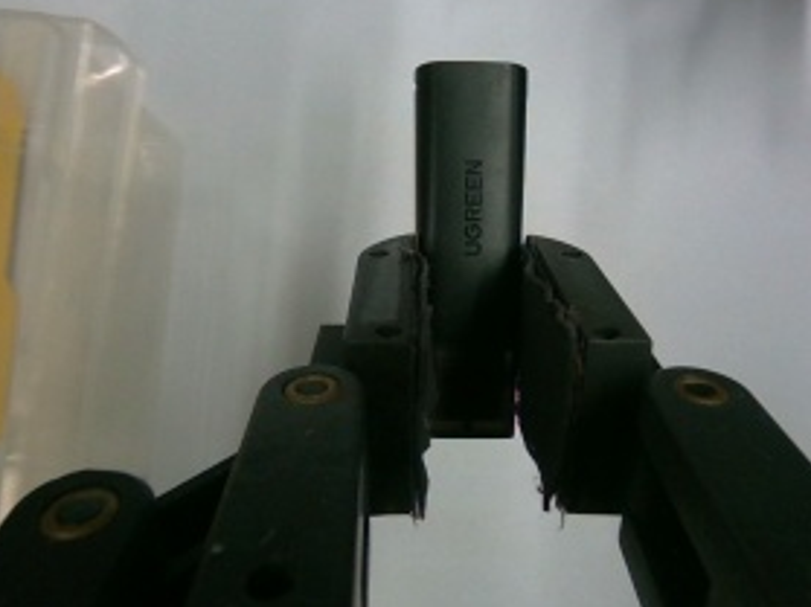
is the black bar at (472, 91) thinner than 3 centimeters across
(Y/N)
Y

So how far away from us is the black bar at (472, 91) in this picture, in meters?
roughly 0.087 meters

